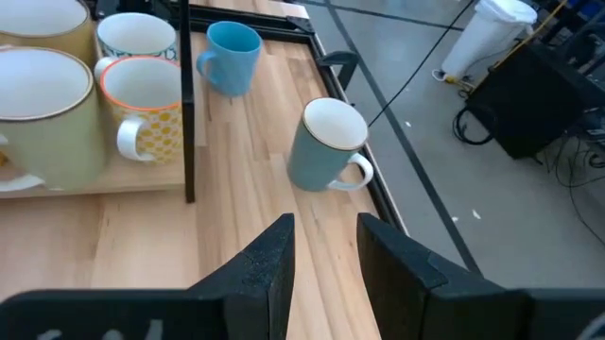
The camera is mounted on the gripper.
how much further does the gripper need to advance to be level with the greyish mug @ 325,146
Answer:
278 millimeters
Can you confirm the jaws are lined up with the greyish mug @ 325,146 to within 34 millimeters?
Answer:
No
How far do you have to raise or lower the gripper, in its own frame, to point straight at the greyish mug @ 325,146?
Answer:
Down: 50 millimeters
